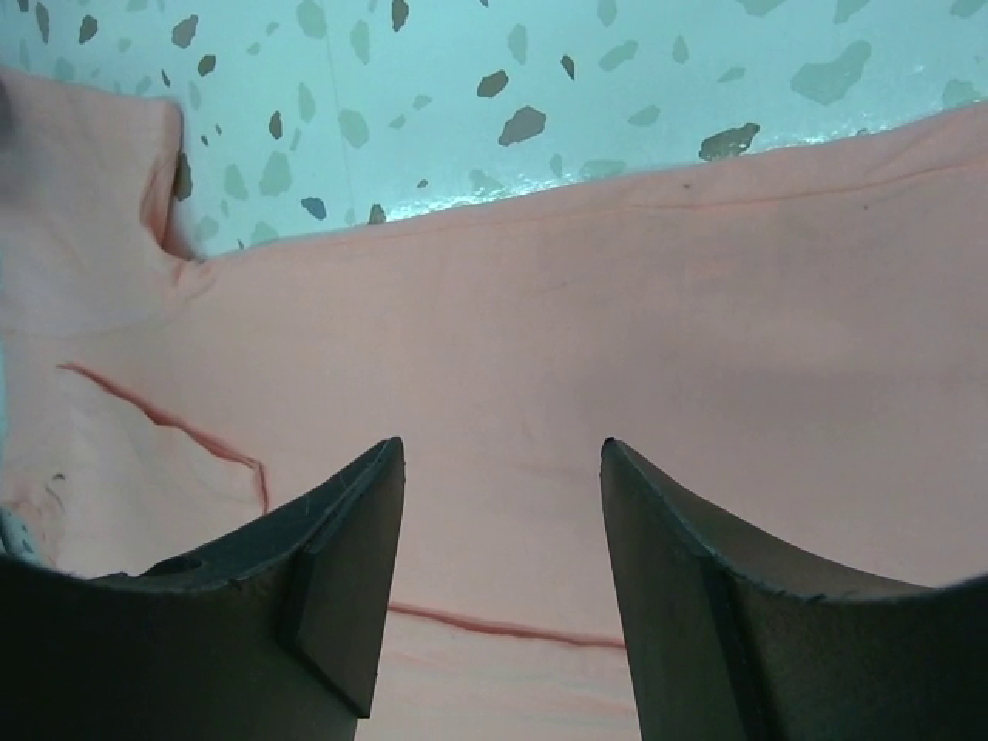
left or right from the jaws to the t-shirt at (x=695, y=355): right
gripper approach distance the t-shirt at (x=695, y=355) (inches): 3
